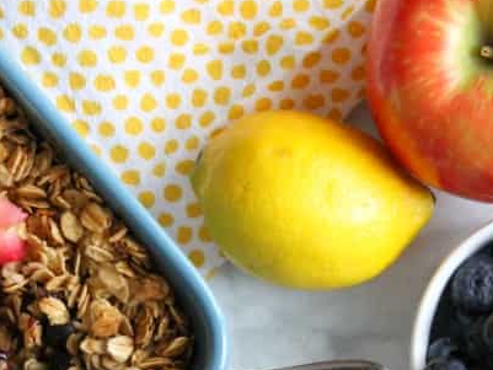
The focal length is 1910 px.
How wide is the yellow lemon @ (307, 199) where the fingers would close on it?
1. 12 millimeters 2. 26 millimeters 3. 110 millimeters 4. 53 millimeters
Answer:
4
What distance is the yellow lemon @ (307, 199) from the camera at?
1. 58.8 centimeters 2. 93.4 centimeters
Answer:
1
